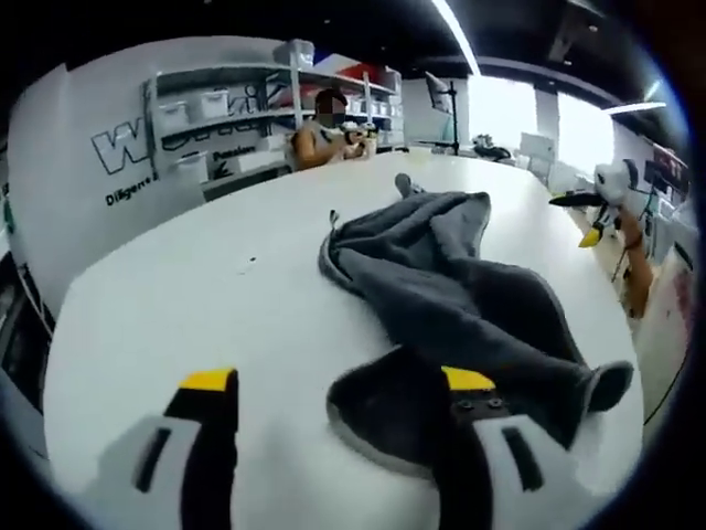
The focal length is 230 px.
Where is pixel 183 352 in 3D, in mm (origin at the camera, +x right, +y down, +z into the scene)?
(-169, 90, 184)

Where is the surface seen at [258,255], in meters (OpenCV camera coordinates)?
(-0.140, -0.015, 0.352)

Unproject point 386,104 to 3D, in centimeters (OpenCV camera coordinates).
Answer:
(82.8, -333.1, 393.2)

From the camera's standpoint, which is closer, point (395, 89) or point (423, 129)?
point (395, 89)

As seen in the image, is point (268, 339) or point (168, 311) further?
point (168, 311)

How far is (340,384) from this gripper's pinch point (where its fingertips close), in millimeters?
29

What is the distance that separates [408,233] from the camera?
0.33 meters

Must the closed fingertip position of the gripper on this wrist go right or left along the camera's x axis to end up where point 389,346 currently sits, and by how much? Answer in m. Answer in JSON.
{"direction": "right", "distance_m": 0.040}

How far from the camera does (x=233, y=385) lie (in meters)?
0.09

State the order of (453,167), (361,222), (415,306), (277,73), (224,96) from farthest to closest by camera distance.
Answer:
(277,73), (224,96), (453,167), (361,222), (415,306)

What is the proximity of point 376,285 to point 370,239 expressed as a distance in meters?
0.12

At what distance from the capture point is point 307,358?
0.612 feet

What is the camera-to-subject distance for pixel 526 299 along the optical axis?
146mm

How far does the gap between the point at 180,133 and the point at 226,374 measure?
2.21m

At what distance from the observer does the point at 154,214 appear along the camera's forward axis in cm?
138.3

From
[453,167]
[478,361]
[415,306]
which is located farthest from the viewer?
[453,167]

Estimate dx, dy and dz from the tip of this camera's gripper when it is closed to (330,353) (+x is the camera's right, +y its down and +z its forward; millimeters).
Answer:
(-12, 26, 66)

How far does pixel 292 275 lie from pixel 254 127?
262.1 cm

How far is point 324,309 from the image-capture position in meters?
0.24

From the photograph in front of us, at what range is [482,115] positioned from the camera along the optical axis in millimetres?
4121

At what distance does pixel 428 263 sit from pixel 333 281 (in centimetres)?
11.7

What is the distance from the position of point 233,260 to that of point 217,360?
0.655 ft

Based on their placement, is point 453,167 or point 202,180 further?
point 202,180

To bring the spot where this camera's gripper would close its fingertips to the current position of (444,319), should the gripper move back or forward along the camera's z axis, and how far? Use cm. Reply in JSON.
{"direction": "forward", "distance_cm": 2.7}

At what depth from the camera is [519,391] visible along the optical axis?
9.9 centimetres

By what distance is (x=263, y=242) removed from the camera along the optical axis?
393 millimetres

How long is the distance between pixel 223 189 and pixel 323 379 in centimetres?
224.1
